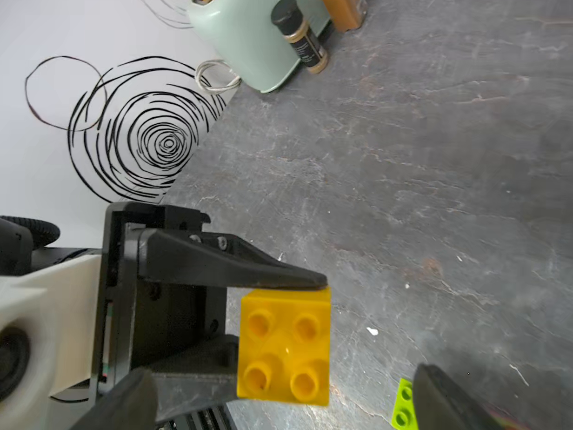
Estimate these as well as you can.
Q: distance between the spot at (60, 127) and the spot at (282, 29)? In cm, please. Going straight from the spot at (60, 127) to the spot at (282, 29) covers 42.3 centimetres.
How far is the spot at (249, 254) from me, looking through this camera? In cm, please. The spot at (249, 254) sits 14.6 centimetres from the camera.
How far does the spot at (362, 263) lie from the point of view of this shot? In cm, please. The photo places the spot at (362, 263) at a depth of 34.5 centimetres.
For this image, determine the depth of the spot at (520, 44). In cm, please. In camera coordinates, the spot at (520, 44) has a depth of 32.4 centimetres.
